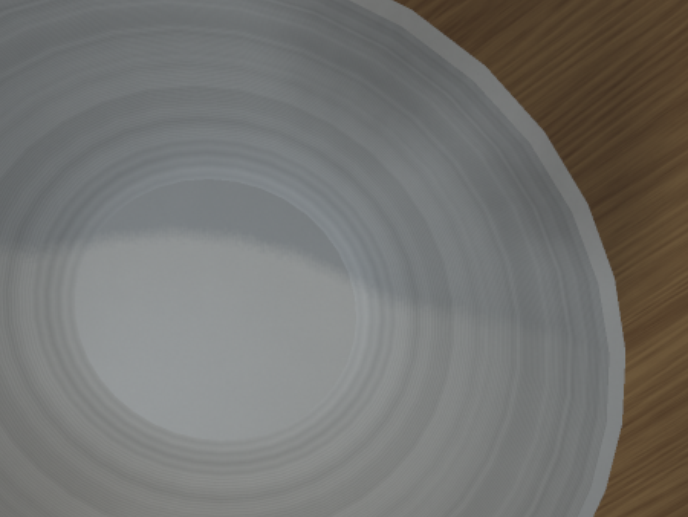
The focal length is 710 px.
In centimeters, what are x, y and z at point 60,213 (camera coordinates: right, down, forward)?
(-7.0, -1.1, 17.4)

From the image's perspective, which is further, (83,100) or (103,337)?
(103,337)

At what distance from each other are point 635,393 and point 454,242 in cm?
7.7

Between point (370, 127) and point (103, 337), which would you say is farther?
point (103, 337)

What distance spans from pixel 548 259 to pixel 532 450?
0.05 metres

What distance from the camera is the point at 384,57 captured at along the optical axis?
129 millimetres

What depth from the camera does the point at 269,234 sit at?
0.583ft

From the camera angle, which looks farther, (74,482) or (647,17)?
(74,482)

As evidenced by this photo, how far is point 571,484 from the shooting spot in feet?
0.48

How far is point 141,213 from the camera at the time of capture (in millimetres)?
176

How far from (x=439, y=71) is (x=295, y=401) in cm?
10.4

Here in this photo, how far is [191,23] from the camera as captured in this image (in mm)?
135

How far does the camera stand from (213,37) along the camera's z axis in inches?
5.47

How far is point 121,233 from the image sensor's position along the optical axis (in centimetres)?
17.7

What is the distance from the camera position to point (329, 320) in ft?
0.61

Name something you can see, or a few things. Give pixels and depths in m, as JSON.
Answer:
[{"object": "bowl", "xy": [251, 268], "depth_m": 0.180}]

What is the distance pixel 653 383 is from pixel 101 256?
151 mm

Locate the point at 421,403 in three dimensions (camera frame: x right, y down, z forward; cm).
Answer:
(2.0, 3.7, 18.2)
